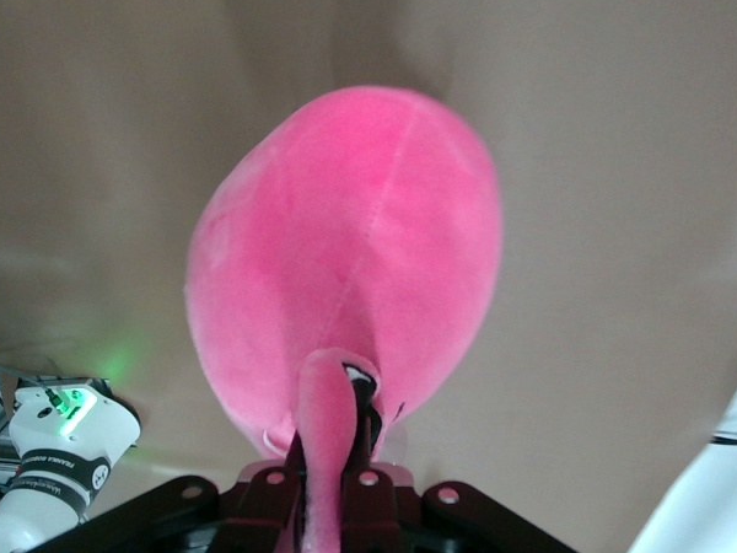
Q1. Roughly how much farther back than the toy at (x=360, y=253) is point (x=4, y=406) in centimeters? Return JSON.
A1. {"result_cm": 67.6}

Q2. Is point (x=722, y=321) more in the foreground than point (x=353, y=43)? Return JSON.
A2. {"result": false}

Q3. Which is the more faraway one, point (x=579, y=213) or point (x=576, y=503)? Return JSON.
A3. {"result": "point (x=576, y=503)"}

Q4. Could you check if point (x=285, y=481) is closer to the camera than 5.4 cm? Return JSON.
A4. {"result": false}

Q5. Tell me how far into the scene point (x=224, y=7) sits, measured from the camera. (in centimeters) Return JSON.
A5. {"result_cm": 44.3}

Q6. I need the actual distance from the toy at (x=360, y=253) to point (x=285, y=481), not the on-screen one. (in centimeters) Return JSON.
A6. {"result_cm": 9.5}

